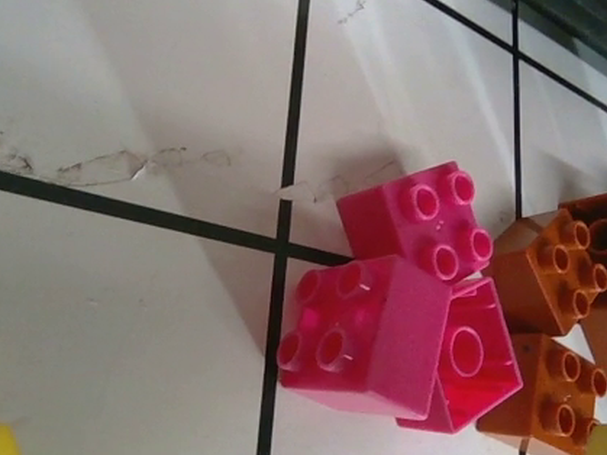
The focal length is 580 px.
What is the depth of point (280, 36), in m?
0.158
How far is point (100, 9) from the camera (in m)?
0.129
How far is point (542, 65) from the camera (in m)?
0.234
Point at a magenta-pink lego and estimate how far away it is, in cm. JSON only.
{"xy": [359, 352], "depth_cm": 12.0}
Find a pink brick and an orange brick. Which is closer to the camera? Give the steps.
Pink brick: pixel (415, 218), depth ≈ 14.4 cm
Orange brick: pixel (543, 270), depth ≈ 17.7 cm
Depths: 14.4 < 17.7
Closer: pink brick
